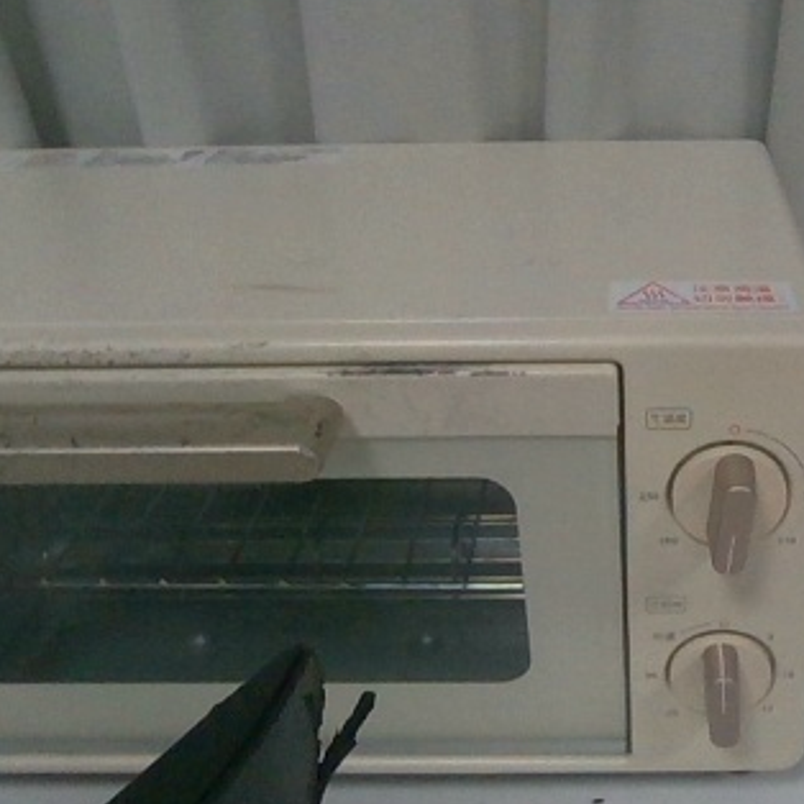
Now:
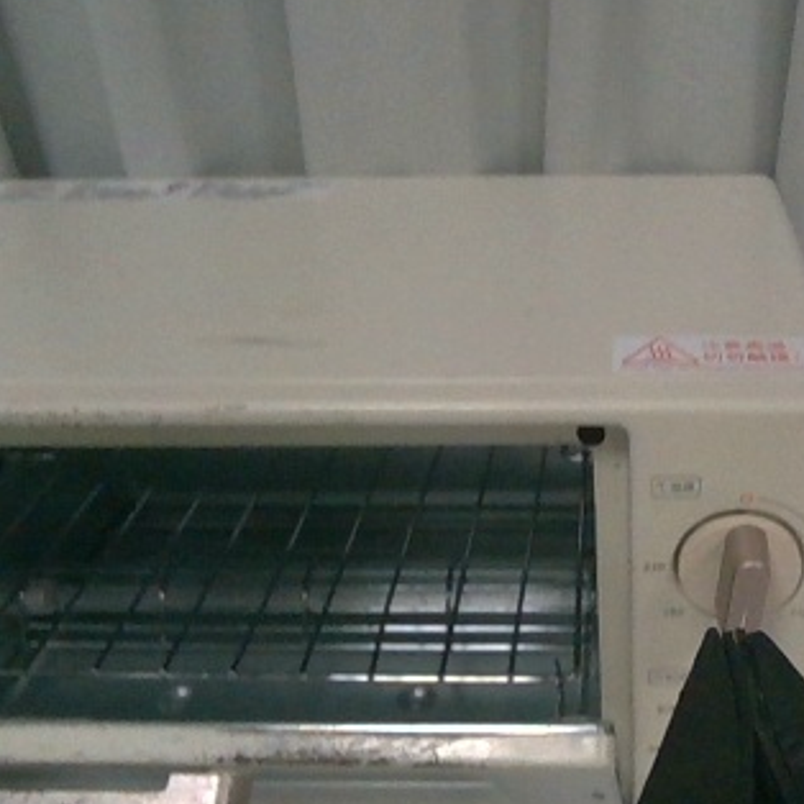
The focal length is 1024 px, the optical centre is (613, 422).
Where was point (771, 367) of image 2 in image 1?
[757, 307]
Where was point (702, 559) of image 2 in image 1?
[694, 488]
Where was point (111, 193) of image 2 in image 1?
[131, 160]
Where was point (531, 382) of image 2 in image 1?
[532, 321]
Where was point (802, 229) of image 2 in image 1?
[792, 192]
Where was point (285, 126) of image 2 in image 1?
[296, 97]
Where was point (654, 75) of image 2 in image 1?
[648, 44]
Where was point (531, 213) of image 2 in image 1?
[532, 176]
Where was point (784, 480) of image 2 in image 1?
[769, 411]
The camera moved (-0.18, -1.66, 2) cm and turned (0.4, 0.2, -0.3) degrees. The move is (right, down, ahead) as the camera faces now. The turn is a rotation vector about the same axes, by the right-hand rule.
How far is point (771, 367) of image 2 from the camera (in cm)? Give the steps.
In image 1: (757, 307)
Lens distortion: small
With the camera's turn undone = (757, 307) rotated by (-0.4, -0.2, 0.3) degrees = (754, 315)
Disparity in y = 315 - 367 = -52 px
Pixels from centre = 315 - 422 = -107 px
Depth = (focal length × move down - pixels from centre × move ahead) / disparity = (1024 × (-1.66) - (-107) × 2) / (-52) = (-1699.84 - (-214)) / (-52) = -1485.84 / (-52) = 28.6 cm
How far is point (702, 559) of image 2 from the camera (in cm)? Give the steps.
In image 1: (694, 488)
Lens distortion: small
With the camera's turn undone = (694, 488) rotated by (-0.4, -0.2, 0.3) degrees = (690, 496)
Disparity in y = 496 - 559 = -63 px
Pixels from centre = 496 - 422 = 74 px
Depth = (focal length × move down - pixels from centre × move ahead) / disparity = (1024 × (-1.66) - 74 × 2) / (-63) = (-1699.84 - 148) / (-63) = -1847.84 / (-63) = 29.3 cm
